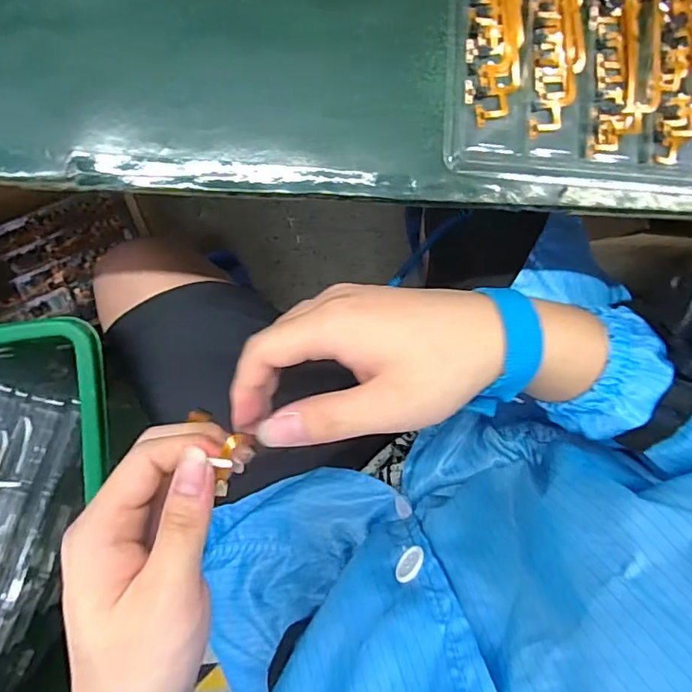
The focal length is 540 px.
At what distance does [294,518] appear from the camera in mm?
414

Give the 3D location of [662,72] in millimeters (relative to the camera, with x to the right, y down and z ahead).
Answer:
(214, -185, 328)

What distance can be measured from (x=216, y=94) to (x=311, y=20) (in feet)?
0.254

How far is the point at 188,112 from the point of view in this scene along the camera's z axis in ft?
1.044

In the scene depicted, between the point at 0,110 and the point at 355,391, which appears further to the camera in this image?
the point at 0,110

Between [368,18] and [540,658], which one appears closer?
[540,658]

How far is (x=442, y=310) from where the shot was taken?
0.802 ft

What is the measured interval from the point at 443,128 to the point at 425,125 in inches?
0.45

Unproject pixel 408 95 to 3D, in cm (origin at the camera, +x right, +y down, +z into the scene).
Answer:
(4.1, -16.2, 32.5)

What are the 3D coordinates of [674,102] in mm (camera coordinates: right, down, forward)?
(222, -164, 329)

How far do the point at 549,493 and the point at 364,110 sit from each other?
24.5 centimetres

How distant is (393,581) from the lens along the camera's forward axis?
0.299m

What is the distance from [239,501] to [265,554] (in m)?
0.066

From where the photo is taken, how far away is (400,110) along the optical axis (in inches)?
12.84

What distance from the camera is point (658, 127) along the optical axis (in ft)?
1.077

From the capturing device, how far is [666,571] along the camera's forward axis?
196mm

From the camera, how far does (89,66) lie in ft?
1.033

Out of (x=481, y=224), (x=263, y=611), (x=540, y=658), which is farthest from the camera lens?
(x=481, y=224)

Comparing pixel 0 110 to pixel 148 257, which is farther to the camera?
pixel 148 257

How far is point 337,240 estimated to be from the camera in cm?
104.2

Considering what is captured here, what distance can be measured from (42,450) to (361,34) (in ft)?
1.427

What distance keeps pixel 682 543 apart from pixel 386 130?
0.264 meters

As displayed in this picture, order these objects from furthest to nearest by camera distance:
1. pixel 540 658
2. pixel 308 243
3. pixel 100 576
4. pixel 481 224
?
pixel 308 243 → pixel 481 224 → pixel 100 576 → pixel 540 658
